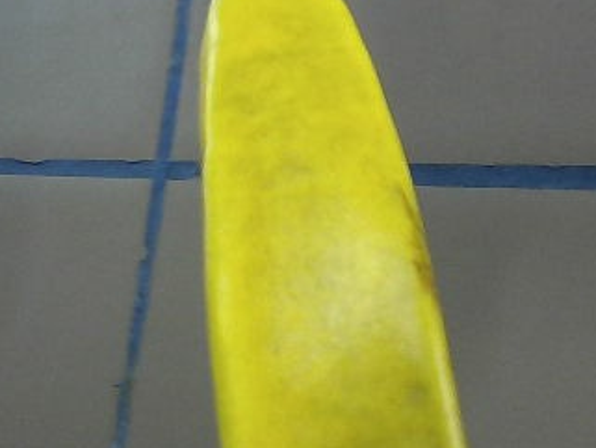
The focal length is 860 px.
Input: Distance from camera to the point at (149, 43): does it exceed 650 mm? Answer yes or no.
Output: no
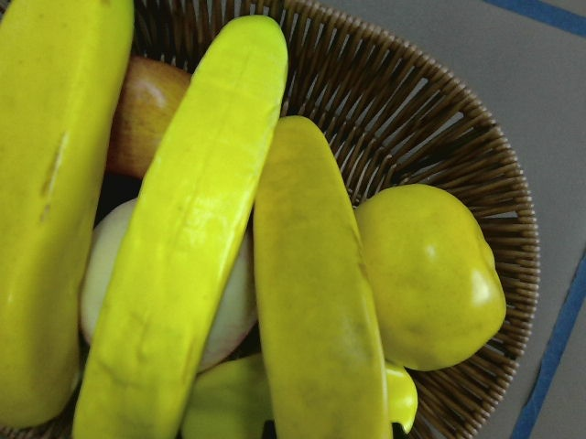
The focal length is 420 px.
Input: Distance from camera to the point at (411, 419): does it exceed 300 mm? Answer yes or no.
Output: no
